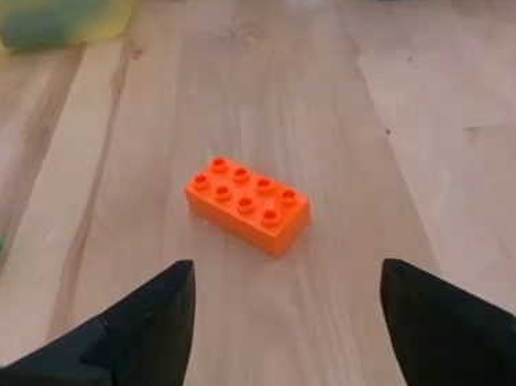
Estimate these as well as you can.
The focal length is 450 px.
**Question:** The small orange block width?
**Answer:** The physical width of the small orange block comes out to 3.4 centimeters.

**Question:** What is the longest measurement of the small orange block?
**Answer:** The estimate for the length of the small orange block is 6.5 centimeters.

